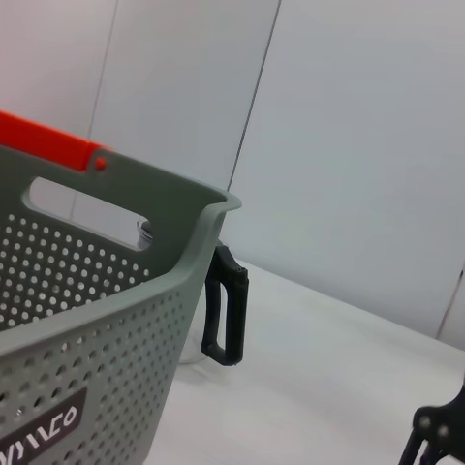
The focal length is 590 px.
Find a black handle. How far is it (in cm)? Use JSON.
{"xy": [226, 271], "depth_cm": 53.4}
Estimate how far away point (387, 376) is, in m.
0.70
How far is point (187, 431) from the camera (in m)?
0.46
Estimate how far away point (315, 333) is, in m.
0.76
